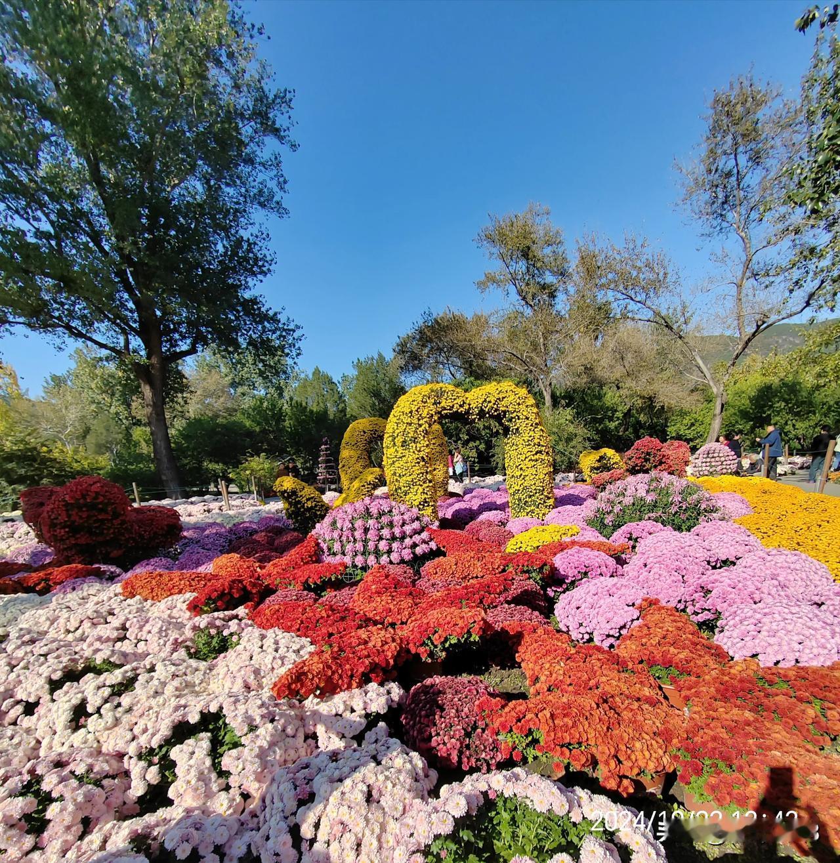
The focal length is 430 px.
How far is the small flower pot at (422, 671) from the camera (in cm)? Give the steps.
Opposite edges: (407, 671), (442, 671)
Actual size ≈ 25.0 cm
Apparent size = 442 − 407 = 35 px
Depth = focal length × actual size / apparent size = 430 × 25.0 / 35 = 307.1 cm
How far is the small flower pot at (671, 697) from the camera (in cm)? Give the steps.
Opposite edges: (666, 684), (683, 710)
Actual size ≈ 18.4 cm
Apparent size = √((683 − 666)² + (710 − 684)²) = 31 px
Depth = focal length × actual size / apparent size = 430 × 18.4 / 31 = 255.2 cm
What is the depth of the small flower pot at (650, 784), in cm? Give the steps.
Opposite edges: (634, 783), (665, 783)
Actual size ≈ 15.1 cm
Apparent size = 665 − 634 = 31 px
Depth = focal length × actual size / apparent size = 430 × 15.1 / 31 = 209.5 cm
